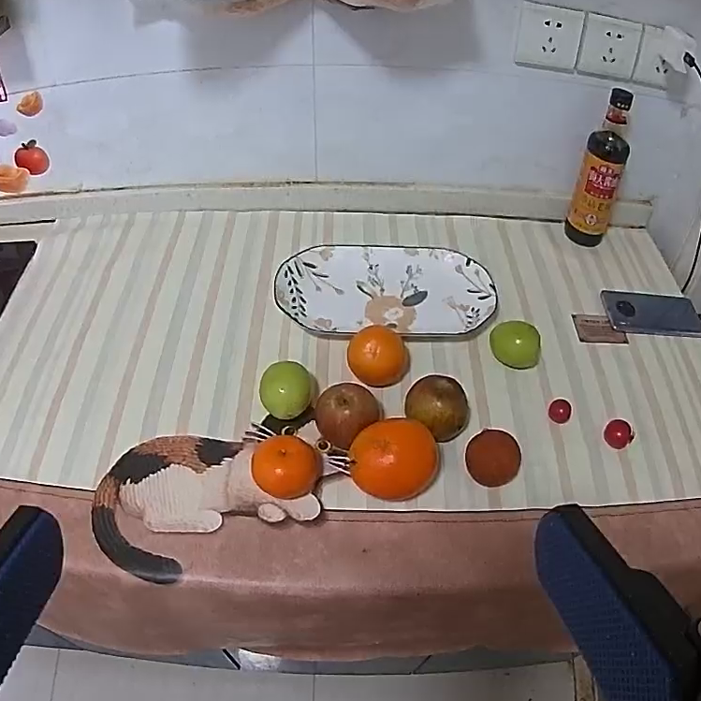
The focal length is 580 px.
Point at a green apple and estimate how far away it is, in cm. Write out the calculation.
Pixel: (287, 389)
Endpoints: (276, 417), (296, 362)
Size in the image = sqrt((296 - 276)^2 + (417 - 362)^2) = 59 px
True size ≈ 6.1 cm
Distance = focal length * true size / size in the image = 580 * 6.1 / 59 = 60.0 cm
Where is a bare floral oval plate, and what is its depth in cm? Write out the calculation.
Pixel: (442, 303)
Endpoints: (272, 290), (498, 293)
Size in the image = sqrt((498 - 272)^2 + (293 - 290)^2) = 226 px
True size ≈ 28.6 cm
Distance = focal length * true size / size in the image = 580 * 28.6 / 226 = 73.4 cm
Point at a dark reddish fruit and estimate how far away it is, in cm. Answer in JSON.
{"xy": [492, 458], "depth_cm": 53.0}
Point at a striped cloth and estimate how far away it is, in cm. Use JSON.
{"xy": [143, 342], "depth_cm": 69.8}
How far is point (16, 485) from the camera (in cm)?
56.3
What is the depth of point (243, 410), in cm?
62.7
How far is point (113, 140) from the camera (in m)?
0.789
